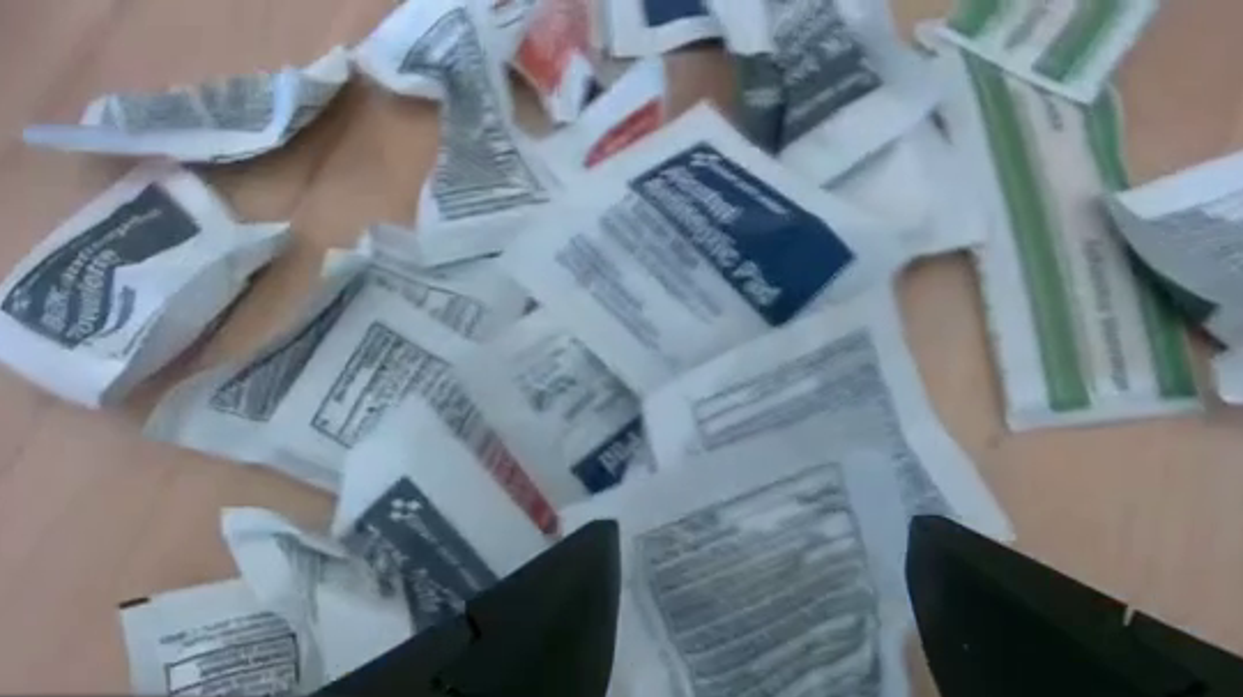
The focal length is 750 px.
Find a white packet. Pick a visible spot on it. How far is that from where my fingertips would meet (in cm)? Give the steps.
Where the fingertips would meet: at (763, 542), depth ≈ 10.9 cm
White packet: at (136, 274), depth ≈ 14.2 cm
Ahead = object depth − fingertip depth = 14.2 − 10.9 = 3.3 cm
Right of the fingertips ≈ -11.8 cm
Down from the fingertips ≈ -4.6 cm
Distance = √(ahead² + right² + down²) = √(3.3² + (-11.8)² + (-4.6)²) = 13.1 cm
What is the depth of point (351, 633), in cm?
12.2
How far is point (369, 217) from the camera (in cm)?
15.0
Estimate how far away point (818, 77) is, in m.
0.144
